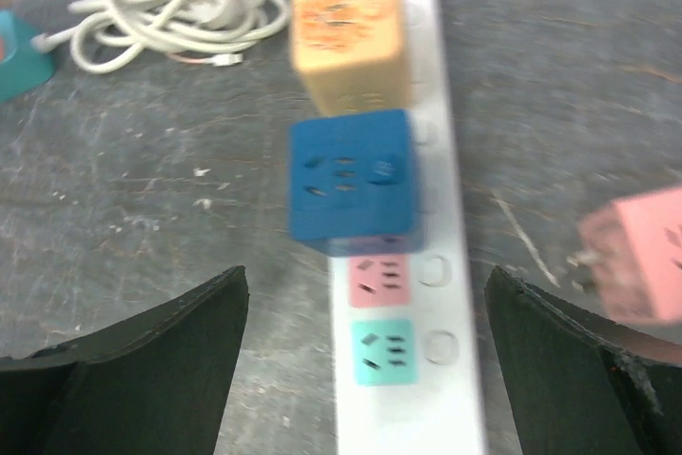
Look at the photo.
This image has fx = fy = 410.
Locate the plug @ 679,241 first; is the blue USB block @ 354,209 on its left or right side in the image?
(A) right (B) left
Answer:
B
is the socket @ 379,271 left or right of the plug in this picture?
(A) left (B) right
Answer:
A
